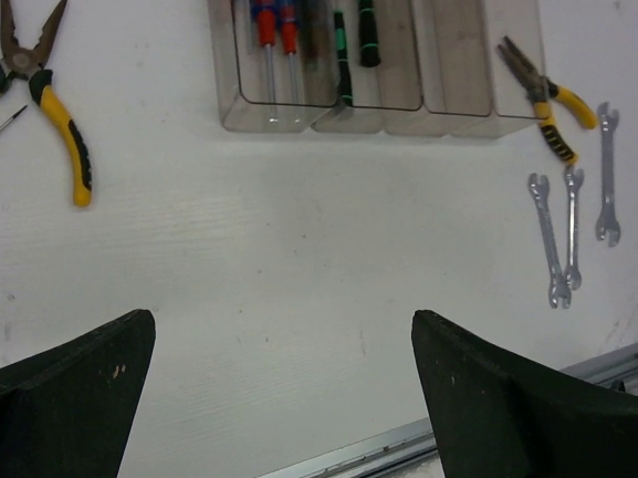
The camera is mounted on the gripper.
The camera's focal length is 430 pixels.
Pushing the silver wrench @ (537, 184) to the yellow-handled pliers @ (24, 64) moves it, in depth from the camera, closer
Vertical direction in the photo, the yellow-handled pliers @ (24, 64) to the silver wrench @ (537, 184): down.
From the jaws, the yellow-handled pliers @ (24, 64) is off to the left as seen in the photo.
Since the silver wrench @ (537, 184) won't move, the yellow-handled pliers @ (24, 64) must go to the right in the image to meet it.
